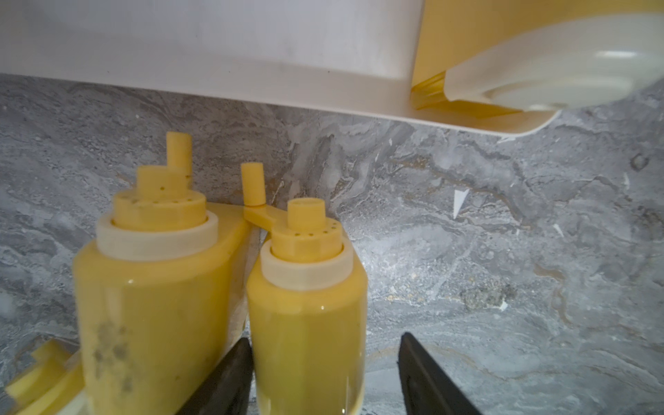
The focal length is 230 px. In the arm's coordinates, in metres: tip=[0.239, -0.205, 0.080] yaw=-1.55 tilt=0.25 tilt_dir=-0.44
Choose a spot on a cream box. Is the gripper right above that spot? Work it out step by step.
Cream box: pixel (215, 46)
Spot straight below the gripper: (326, 344)
Offset right in the image ≈ -0.049 m
Offset up in the image ≈ 0.121 m
Image right, in the arm's axes = (cos(yaw), sin(yaw)) = (cos(-1.55), sin(-1.55)) = (0.021, -1.000)
Image up, in the arm's axes = (-sin(yaw), cos(yaw)) = (1.000, 0.021)
Move = offset right · image right + offset up · image up = -0.049 · (0.021, -1.000) + 0.121 · (1.000, 0.021) = (0.120, 0.052) m
New position = tip + move = (0.239, -0.205) + (0.120, 0.052) = (0.359, -0.153) m
Distance to move = √(0.120² + 0.052²) = 0.131 m
Lined up (within 0.02 m)? 0.131 ≥ 0.02, so no
